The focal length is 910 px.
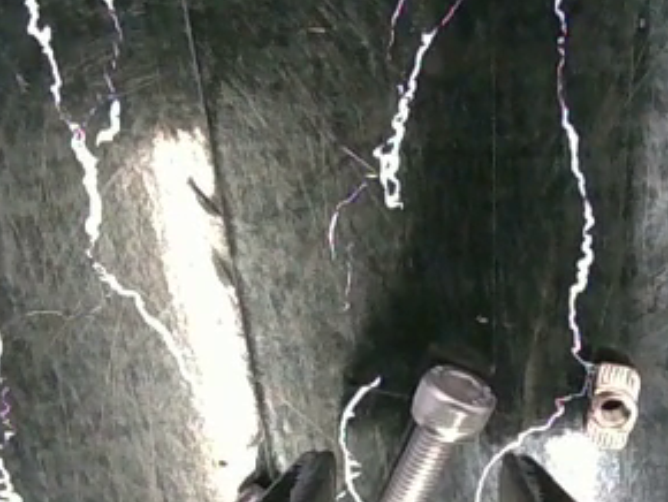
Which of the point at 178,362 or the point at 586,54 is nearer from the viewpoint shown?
the point at 586,54

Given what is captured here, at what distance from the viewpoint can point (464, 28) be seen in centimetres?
13.7

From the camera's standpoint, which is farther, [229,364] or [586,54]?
[229,364]

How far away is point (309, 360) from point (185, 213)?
32mm

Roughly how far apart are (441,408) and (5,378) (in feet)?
0.26

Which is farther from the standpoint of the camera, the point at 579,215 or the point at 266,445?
the point at 266,445

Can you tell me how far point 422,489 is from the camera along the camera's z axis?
15.4 cm

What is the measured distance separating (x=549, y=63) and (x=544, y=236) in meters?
0.03

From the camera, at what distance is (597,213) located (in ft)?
0.47

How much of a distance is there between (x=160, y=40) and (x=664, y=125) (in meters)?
0.08

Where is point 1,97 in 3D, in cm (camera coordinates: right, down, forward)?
(-5.2, -2.4, 15.1)

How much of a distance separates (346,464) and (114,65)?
77mm

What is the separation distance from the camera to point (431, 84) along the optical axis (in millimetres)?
140

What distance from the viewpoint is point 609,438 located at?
14.9 centimetres

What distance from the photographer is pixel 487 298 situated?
0.15 metres

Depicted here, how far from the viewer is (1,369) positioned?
16.6cm

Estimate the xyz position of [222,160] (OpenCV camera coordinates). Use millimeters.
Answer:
(-17, -14, 149)

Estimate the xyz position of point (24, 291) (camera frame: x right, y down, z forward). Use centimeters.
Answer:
(-5.3, 0.7, 16.0)

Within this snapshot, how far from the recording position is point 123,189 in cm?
15.2

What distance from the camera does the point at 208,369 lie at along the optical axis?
0.16 metres

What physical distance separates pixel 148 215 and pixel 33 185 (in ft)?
0.06
